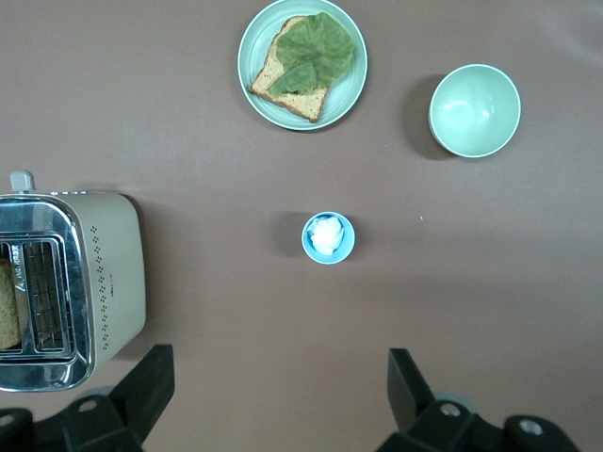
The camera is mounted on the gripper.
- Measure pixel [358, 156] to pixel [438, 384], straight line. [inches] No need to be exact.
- approx. 17 inches
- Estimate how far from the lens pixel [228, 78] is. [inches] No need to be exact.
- approx. 23 inches
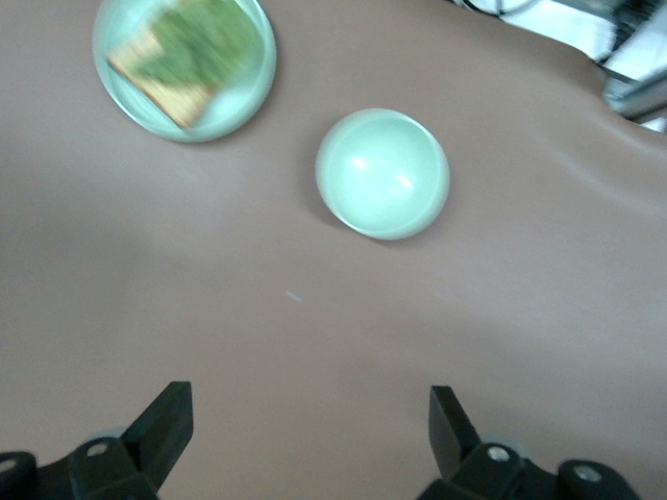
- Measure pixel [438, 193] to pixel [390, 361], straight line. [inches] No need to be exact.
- approx. 8 inches
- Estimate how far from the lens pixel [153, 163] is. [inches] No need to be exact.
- approx. 19 inches
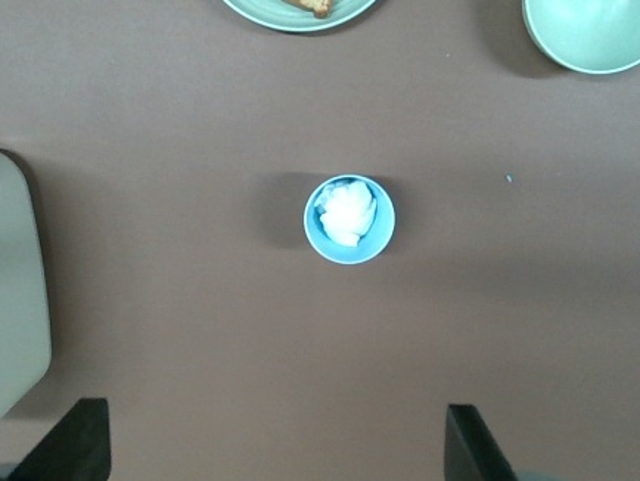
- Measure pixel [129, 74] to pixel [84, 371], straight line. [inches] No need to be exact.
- approx. 12 inches
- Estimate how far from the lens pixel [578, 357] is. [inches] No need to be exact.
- approx. 24 inches
